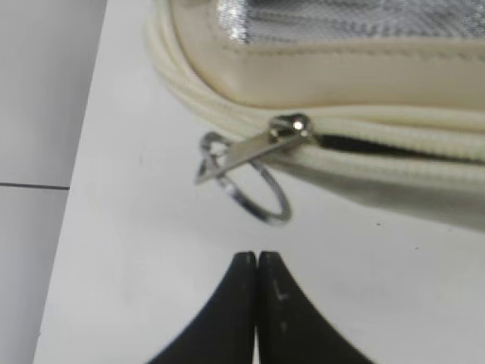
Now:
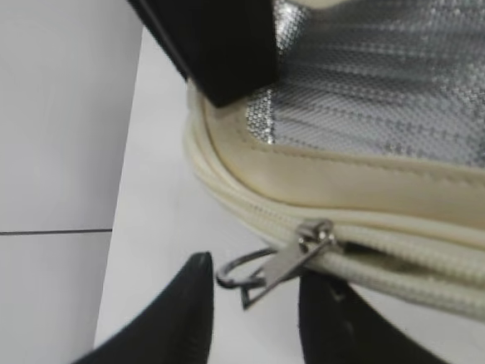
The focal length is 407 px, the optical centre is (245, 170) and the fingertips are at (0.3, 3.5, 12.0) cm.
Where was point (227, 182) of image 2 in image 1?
[193, 82]
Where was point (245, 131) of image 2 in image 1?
[216, 28]
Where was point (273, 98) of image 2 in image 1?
out of view
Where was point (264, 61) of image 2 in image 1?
out of view
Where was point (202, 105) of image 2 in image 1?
out of view
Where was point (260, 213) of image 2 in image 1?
[229, 113]
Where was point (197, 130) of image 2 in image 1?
[161, 21]
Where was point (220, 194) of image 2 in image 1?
[185, 93]
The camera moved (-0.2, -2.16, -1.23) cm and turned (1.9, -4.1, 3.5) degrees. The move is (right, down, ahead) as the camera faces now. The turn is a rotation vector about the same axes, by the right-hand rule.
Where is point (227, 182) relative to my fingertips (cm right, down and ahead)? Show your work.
Match in image 1: (193, 82)
Lens distortion: small
With the camera's turn undone = (193, 82) rotated by (-1.9, 4.1, -3.5) degrees = (218, 99)
Disparity in y = 99 − 182 = -83 px
Pixels from centre = 99 − 170 = -71 px
Depth = (focal length × move down − pixels from centre × move ahead) / disparity = (407 × (-2.16) − (-71) × (-1.23)) / (-83) = (-879.12 − 87.33) / (-83) = -966.45 / (-83) = 11.6 cm
Right of the camera = (x − centre x) × depth / focal length = (227 − 245) × 11.6 / 407 = -0.5 cm
Down from the camera = (y − centre y) × depth / focal length = (182 − 170) × 11.6 / 407 = 0.3 cm
From the fingertips = (right, down, depth) − fingertips = (-0.5, 0.3, 11.6) − (0.3, 3.5, 12.0) = (-0.8, -3.2, -0.4) cm
Between the fingers? no
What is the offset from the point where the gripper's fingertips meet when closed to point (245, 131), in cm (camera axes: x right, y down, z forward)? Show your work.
Match in image 1: (216, 28)
Lens distortion: small
With the camera's turn undone = (216, 28) rotated by (-1.9, 4.1, -3.5) degrees = (237, 45)
Disparity in y = 45 − 131 = -86 px
Pixels from centre = 45 − 170 = -125 px
Depth = (focal length × move down − pixels from centre × move ahead) / disparity = (407 × (-2.16) − (-125) × (-1.23)) / (-86) = (-879.12 − 153.75) / (-86) = -1032.87 / (-86) = 12.0 cm
Right of the camera = (x − centre x) × depth / focal length = (245 − 245) × 12.0 / 407 = 0.0 cm
Down from the camera = (y − centre y) × depth / focal length = (131 − 170) × 12.0 / 407 = -1.1 cm
From the fingertips = (right, down, depth) − fingertips = (0.0, -1.1, 12.0) − (0.3, 3.5, 12.0) = (-0.3, -4.6, 0.0) cm
Between the fingers? no
